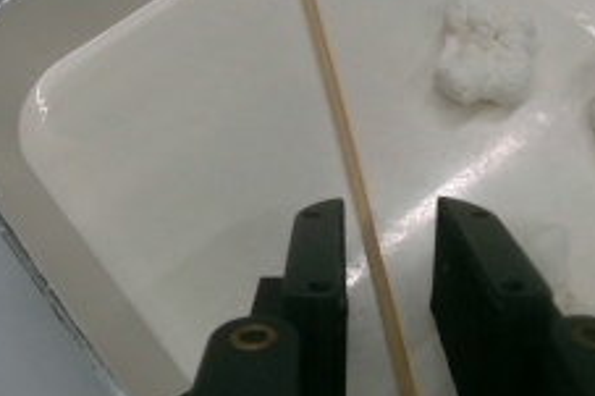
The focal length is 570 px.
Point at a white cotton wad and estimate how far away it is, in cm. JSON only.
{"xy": [483, 74], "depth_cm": 12.5}
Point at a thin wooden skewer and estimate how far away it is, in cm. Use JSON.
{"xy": [402, 365], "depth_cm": 10.9}
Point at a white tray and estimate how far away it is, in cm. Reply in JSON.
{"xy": [134, 116], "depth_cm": 13.3}
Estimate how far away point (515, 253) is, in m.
0.079
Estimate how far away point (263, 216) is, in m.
0.122
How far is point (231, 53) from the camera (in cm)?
14.0
